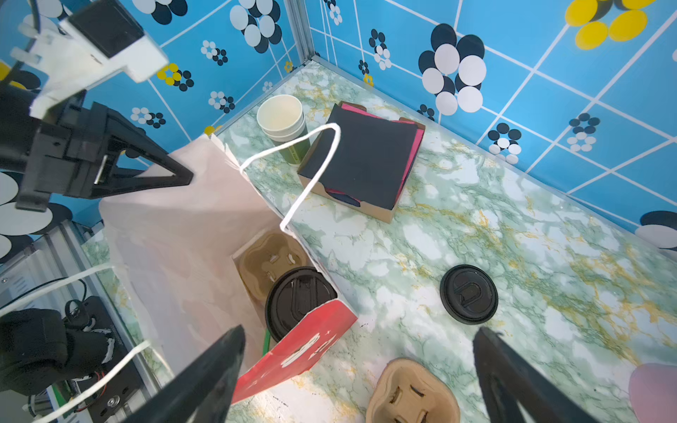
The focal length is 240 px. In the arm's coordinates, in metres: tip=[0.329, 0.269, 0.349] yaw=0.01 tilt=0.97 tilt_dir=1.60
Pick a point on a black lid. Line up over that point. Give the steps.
Black lid: pixel (469, 294)
Where the gripper would land: (358, 346)
Error right in the image ~ 0.182 m
Error up in the image ~ 0.070 m
Image right, in the arm's axes = (cos(yaw), sin(yaw)) = (cos(0.01), sin(0.01)) = (1.000, 0.010)
Image up, in the arm's axes = (-sin(yaw), cos(yaw)) = (-0.010, 1.000)
Move = error right * image right + error up * image up = 0.182 * (1.000, 0.010) + 0.070 * (-0.010, 1.000) = (0.181, 0.072) m
Goal = tip + move = (0.329, 0.269) + (0.181, 0.072) = (0.510, 0.341) m
Length of the move = sqrt(0.181**2 + 0.072**2) = 0.195 m
Already lined up (within 0.02 m)? 0.195 >= 0.02, so no
